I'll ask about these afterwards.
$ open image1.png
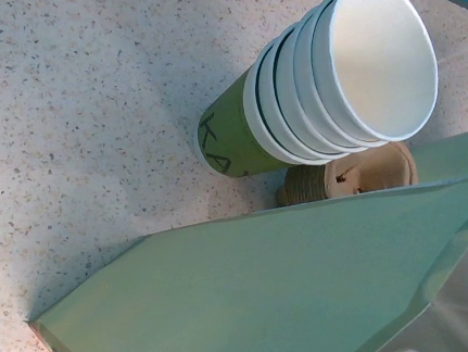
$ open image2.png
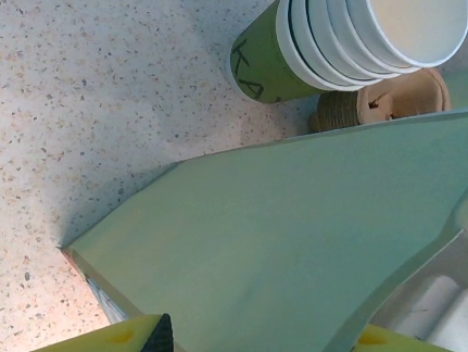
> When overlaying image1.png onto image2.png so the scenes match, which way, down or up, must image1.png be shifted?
up
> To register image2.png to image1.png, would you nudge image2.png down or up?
down
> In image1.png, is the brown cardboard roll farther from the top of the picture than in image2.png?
yes
